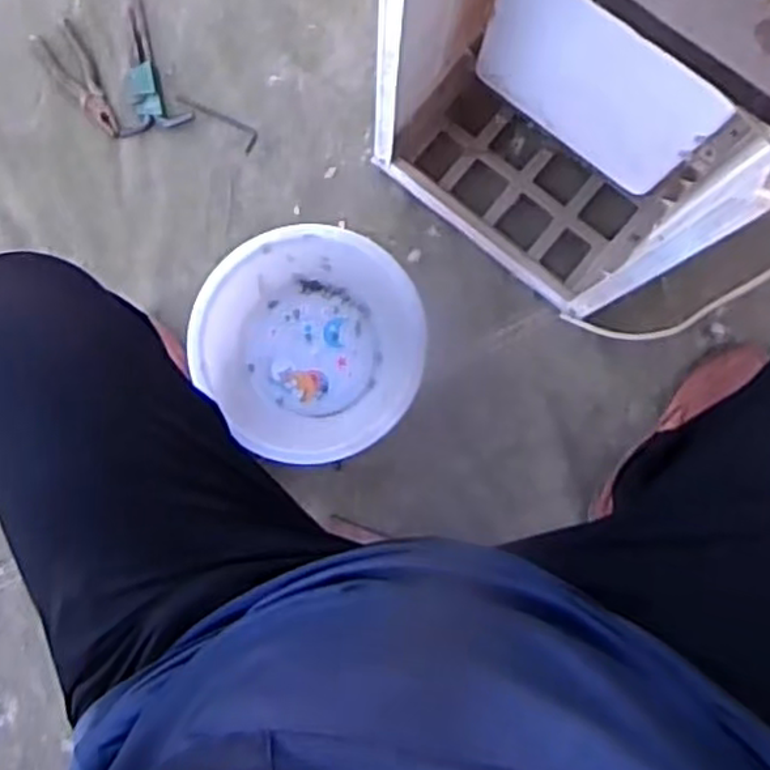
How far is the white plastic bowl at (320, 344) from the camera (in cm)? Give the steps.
Endpoints: (184, 336), (428, 335)
True size ≈ 27.4 cm
Size in the image = sqrt((428 - 184)^2 + (336 - 335)^2) = 244 px
Focal length ≈ 840 px
Depth = focal length * true size / size in the image = 840 * 27.4 / 244 = 94.3 cm
